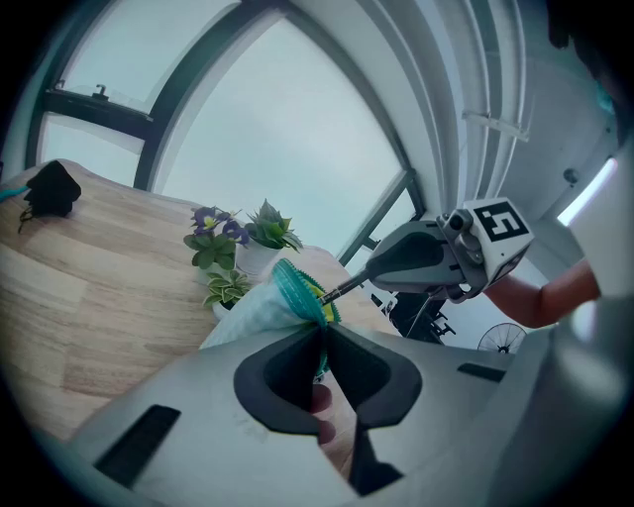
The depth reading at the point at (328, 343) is 98 millimetres.
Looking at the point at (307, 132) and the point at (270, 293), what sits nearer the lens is the point at (270, 293).
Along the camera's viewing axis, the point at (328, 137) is 819 millimetres out.
